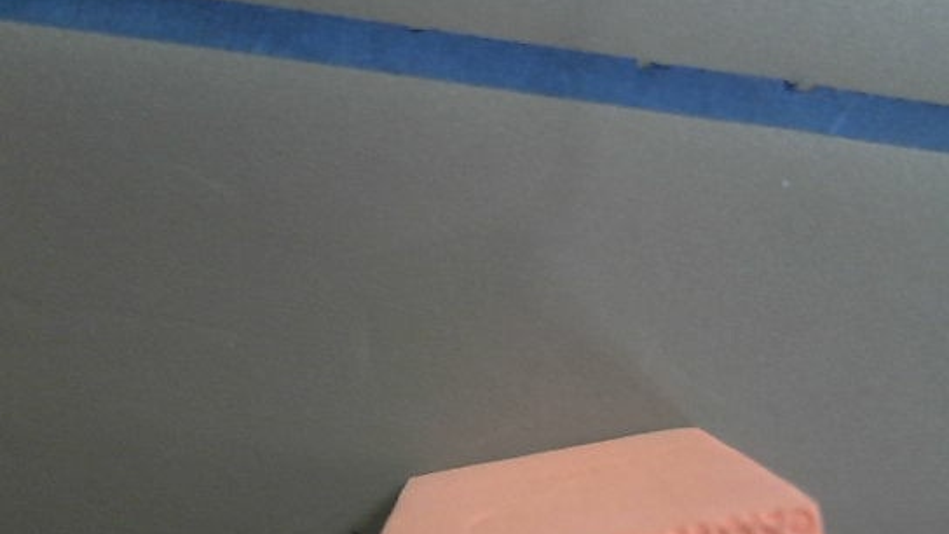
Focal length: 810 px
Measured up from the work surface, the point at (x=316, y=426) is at 0 millimetres.
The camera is 163 millimetres above the work surface.
